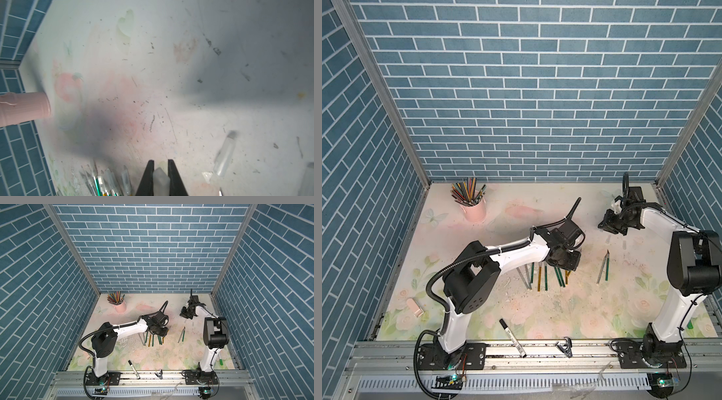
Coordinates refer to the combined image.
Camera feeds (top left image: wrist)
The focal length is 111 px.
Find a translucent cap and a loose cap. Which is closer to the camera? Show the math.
Translucent cap: at (160, 180), depth ≈ 7.4 cm
Loose cap: at (224, 156), depth ≈ 13.0 cm
Compare the depths: 7.4 < 13.0
Closer to the camera: translucent cap
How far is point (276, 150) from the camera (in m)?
0.106
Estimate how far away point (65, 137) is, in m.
0.373
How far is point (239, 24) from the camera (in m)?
0.104
